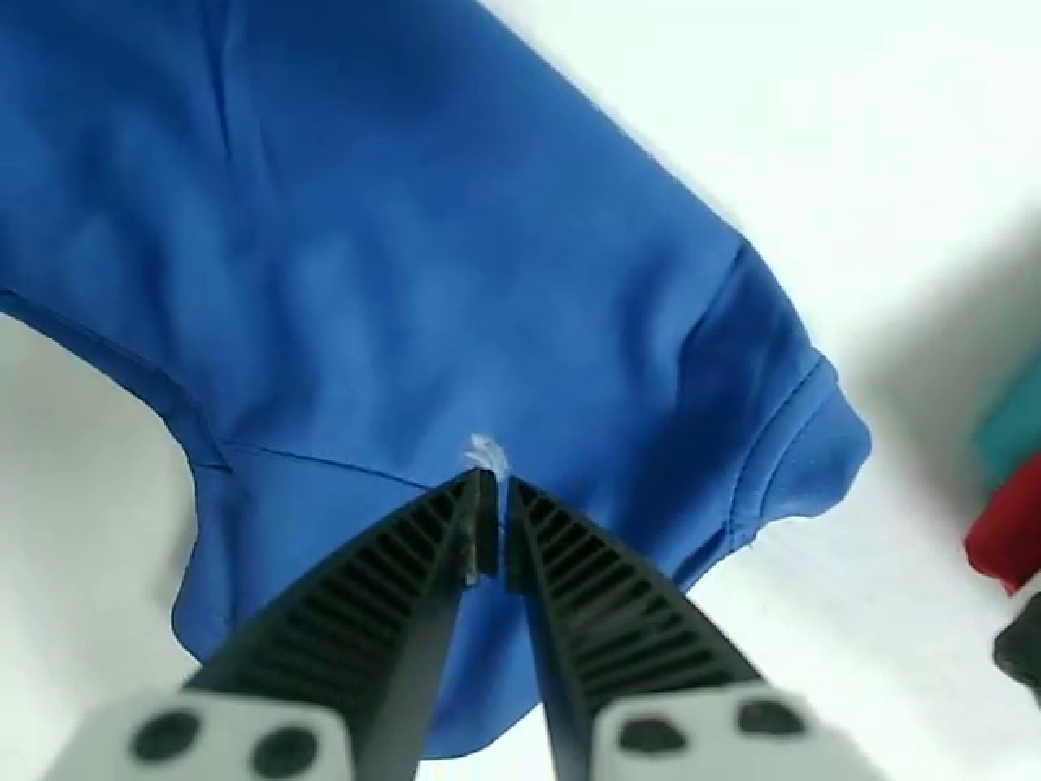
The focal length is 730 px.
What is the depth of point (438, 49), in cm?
19.0
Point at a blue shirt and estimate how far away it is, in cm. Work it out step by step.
Location: (337, 228)
Edge pixels: (52, 336), (740, 236)
Size in pixels = √((740 - 52)² + (336 - 236)²) = 695 px
Physical size ≈ 19.5 cm
Depth = focal length · physical size / size in pixels = 730 · 19.5 / 695 = 20.5 cm
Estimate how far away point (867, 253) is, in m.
0.209
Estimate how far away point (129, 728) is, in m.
0.071
